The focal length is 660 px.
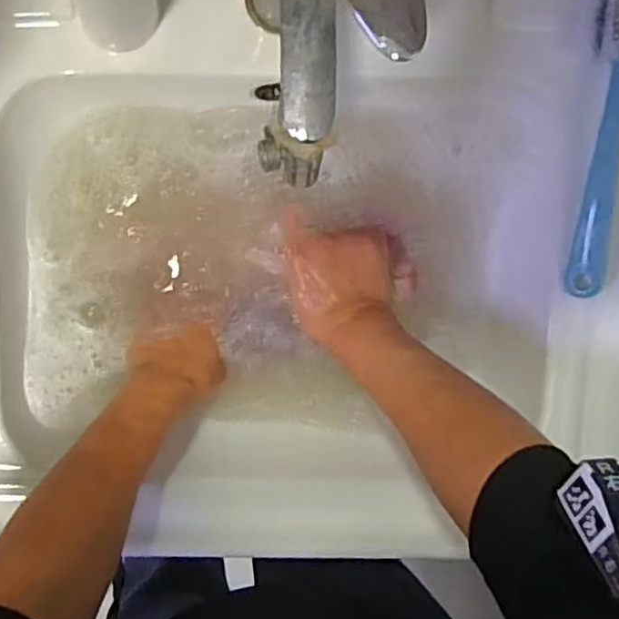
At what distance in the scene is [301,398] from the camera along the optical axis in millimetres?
588

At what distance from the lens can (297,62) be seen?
1.233 feet

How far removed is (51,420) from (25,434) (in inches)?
1.00

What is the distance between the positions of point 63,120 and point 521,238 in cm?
37.6

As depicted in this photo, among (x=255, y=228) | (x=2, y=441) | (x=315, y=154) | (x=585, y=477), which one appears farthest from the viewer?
(x=255, y=228)

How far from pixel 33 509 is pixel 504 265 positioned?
41.0 centimetres

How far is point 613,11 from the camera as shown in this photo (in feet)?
1.631

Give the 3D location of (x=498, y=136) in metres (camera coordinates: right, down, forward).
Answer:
(0.138, -0.132, 0.551)

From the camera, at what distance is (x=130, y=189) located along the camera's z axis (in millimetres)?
527

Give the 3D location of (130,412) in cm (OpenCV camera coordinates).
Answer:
(-13.3, 7.6, 46.4)

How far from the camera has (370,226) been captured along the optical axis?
1.903ft

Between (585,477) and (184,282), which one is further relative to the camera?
(184,282)

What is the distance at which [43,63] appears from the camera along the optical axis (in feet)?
1.581

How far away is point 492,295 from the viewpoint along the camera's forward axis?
588mm

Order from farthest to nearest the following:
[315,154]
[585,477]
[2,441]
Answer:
[2,441]
[315,154]
[585,477]

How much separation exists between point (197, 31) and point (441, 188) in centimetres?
23.4

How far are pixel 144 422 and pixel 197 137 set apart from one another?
239 millimetres

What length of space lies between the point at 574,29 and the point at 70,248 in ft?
1.324

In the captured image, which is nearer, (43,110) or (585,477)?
(585,477)

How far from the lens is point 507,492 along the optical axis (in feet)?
1.255

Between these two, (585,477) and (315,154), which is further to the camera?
(315,154)

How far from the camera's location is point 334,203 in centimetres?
56.6

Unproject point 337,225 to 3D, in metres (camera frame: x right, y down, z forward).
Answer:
(0.017, -0.069, 0.570)
